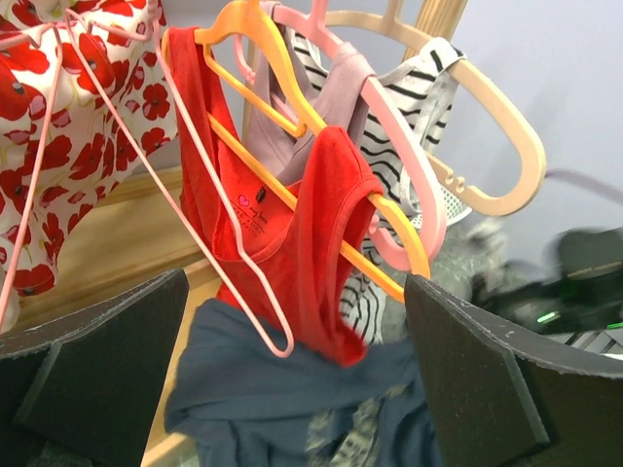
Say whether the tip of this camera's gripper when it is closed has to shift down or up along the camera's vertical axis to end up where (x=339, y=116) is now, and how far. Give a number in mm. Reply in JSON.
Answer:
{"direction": "up", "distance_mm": 115}

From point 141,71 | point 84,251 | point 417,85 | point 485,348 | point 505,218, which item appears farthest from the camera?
point 505,218

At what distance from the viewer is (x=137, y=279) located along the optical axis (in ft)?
2.095

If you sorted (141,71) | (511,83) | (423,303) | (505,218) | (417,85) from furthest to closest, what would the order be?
(505,218)
(511,83)
(141,71)
(417,85)
(423,303)

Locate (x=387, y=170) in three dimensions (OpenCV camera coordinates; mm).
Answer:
(86, -72, 423)

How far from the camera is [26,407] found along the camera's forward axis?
0.067m

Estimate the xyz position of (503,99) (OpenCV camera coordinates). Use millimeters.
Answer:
(156, -110, 305)

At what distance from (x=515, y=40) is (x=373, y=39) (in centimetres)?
29.6

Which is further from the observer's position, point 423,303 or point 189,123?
point 189,123

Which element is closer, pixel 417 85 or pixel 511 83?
pixel 417 85

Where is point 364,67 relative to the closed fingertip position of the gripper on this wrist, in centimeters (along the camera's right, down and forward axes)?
(4.6, -14.1, 12.9)

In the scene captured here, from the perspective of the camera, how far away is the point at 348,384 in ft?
1.718

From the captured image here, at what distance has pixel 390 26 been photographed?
379 millimetres

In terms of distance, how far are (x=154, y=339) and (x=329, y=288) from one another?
0.708 feet

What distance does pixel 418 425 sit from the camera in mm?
547

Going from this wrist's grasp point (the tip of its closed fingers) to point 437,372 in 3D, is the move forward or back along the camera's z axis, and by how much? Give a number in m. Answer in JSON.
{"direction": "back", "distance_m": 0.038}

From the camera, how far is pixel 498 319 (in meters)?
0.098

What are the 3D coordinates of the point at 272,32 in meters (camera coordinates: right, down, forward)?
(-0.027, -0.142, 0.264)

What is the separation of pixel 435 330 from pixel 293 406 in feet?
1.402

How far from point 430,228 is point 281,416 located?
1.185 ft

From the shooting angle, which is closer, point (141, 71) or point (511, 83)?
point (141, 71)

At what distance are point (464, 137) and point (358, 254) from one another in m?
0.750

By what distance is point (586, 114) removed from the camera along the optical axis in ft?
2.287

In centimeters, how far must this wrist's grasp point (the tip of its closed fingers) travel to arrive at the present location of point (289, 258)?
19.9

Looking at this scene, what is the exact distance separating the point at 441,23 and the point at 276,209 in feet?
0.952

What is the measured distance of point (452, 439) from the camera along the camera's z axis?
3.93 inches

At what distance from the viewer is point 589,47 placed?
2.185ft
